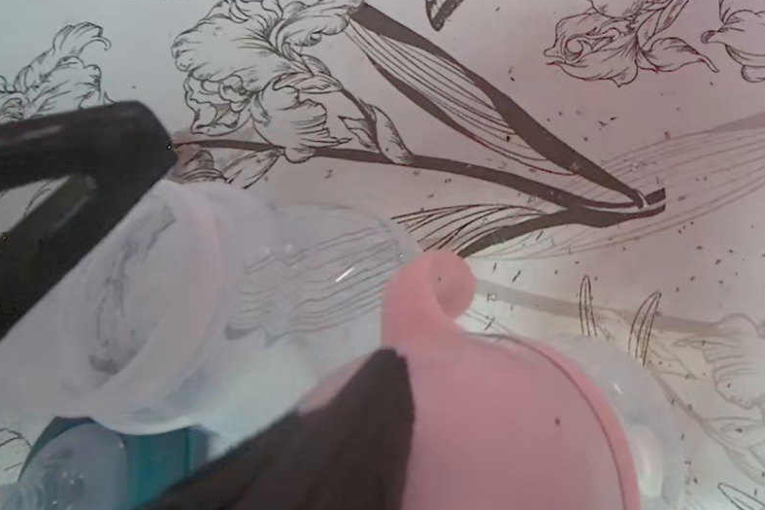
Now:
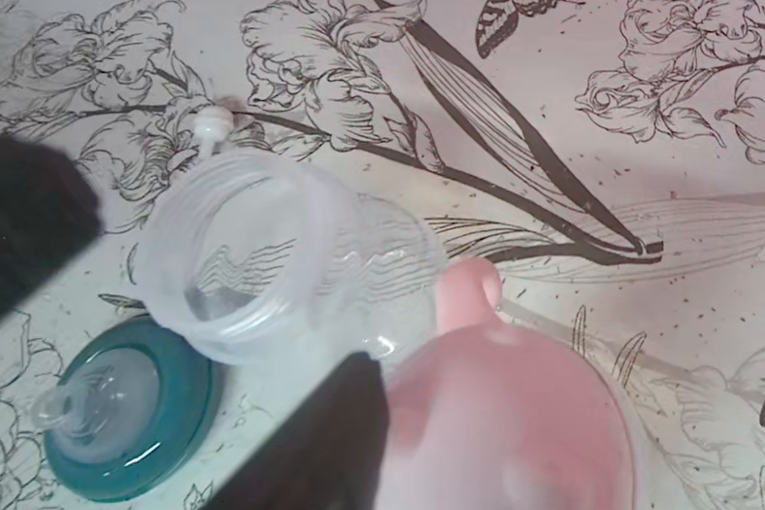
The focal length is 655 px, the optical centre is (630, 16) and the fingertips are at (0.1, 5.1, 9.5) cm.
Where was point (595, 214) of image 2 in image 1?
[585, 173]
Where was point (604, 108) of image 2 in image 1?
[577, 56]
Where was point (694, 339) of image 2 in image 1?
[715, 288]
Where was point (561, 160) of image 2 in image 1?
[539, 123]
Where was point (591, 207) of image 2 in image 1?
[579, 167]
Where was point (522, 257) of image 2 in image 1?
[512, 237]
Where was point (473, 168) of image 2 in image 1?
[444, 151]
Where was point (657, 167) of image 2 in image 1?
[646, 109]
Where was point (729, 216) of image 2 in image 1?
[733, 145]
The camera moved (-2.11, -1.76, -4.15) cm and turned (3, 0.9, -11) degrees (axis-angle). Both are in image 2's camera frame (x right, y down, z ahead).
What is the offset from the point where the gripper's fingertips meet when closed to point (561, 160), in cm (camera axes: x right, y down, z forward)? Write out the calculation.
Same point in image 1: (539, 123)
Lens distortion: small
Without the rotation = (539, 123) rotated by (-3, -0.9, 11) degrees = (505, 138)
Shift in x = 505 - 561 = -56 px
Pixels from centre = 505 - 630 = -125 px
Depth = (focal length · move right - pixels from centre · move ahead) / shift = (655 · (-2.11) - (-125) · (-4.15)) / (-56) = (-1382.05 - 518.75) / (-56) = -1900.8 / (-56) = 33.9 cm
Right of the camera ≈ -3.6 cm
Down from the camera ≈ 6.9 cm
From the fingertips = (right, down, depth) - fingertips = (-3.6, 6.9, 33.9) - (0.1, 5.1, 9.5) = (-3.7, 1.8, 24.4) cm
Between the fingers? no
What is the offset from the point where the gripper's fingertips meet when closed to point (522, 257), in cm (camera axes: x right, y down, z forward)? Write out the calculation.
Same point in image 1: (512, 237)
Lens distortion: small
Without the rotation = (512, 237) rotated by (-3, -0.9, 11) degrees = (455, 248)
Shift in x = 455 - 522 = -67 px
Pixels from centre = 455 - 630 = -175 px
Depth = (focal length · move right - pixels from centre · move ahead) / shift = (655 · (-2.11) - (-175) · (-4.15)) / (-67) = (-1382.05 - 726.25) / (-67) = -2108.3 / (-67) = 31.5 cm
Right of the camera ≈ -5.2 cm
Down from the camera ≈ 10.8 cm
From the fingertips = (right, down, depth) - fingertips = (-5.2, 10.8, 31.5) - (0.1, 5.1, 9.5) = (-5.3, 5.7, 22.0) cm
Between the fingers? no
